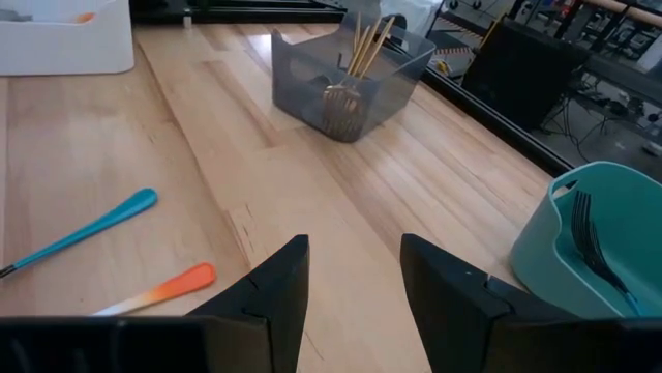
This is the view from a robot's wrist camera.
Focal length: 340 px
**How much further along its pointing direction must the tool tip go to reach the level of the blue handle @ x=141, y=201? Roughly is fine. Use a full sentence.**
The along-axis distance from the fingertips to the blue handle @ x=141, y=201 works out to 145 millimetres.

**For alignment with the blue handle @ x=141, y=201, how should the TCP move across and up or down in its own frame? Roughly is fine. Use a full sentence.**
To center the blue handle @ x=141, y=201 on the tool axis, the gripper moves 158 millimetres to the left and 46 millimetres down.

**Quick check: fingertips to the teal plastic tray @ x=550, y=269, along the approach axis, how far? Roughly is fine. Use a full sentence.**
Looking down the gripper's axis, the fingertips are behind the teal plastic tray by 113 millimetres.

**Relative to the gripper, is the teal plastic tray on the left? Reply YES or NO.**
NO

